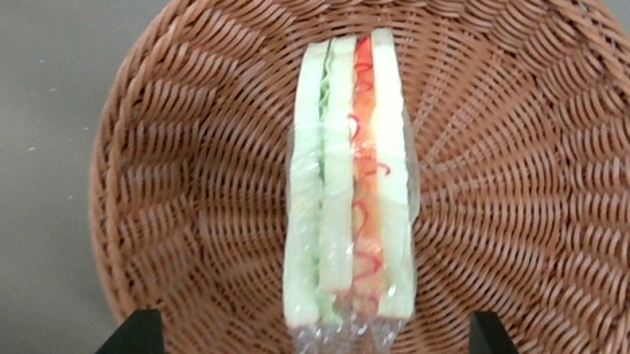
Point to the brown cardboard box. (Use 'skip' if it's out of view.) skip
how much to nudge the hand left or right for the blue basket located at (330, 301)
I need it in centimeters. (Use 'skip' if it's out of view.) skip
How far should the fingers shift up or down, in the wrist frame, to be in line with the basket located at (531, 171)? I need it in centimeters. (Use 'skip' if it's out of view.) up 1.9
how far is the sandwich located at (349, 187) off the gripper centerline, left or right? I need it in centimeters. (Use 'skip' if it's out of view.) right 0.8
